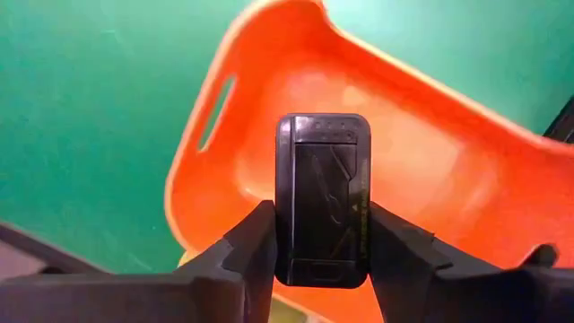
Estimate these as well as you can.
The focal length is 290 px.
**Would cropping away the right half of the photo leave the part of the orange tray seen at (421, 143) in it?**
no

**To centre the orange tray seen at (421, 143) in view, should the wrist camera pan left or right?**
right

